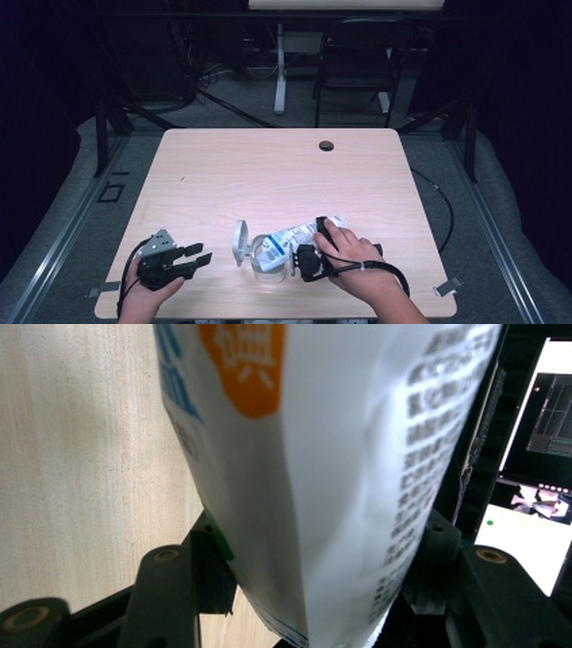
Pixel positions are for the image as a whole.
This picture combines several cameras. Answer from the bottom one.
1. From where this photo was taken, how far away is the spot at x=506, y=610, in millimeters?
54 mm
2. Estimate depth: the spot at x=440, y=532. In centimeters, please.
7.6 cm
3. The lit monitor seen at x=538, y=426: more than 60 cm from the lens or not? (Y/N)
Y
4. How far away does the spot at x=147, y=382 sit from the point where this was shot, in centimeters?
16.9 cm
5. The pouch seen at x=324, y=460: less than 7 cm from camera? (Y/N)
Y
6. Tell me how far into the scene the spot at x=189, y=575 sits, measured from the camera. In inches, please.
2.5 in
